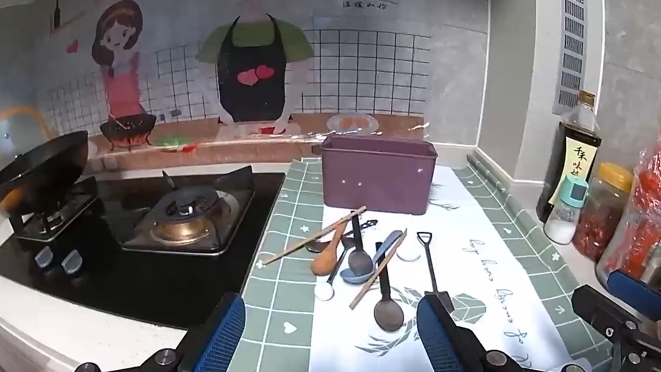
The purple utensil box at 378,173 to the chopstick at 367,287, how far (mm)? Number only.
199
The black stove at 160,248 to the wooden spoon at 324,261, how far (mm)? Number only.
254
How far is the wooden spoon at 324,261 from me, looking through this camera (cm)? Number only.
38.6
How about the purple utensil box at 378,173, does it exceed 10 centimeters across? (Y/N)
Y
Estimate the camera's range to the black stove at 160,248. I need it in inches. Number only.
15.9
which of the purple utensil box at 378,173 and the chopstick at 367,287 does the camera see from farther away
purple utensil box
